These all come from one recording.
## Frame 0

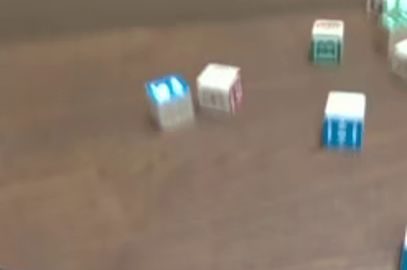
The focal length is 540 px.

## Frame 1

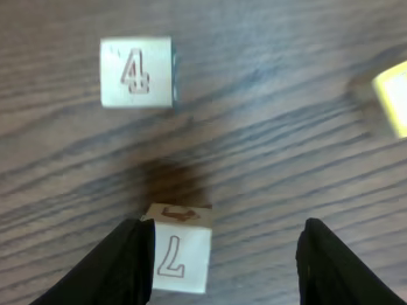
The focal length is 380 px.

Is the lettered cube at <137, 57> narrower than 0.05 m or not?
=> Yes.
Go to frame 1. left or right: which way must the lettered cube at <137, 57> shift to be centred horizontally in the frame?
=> Right.
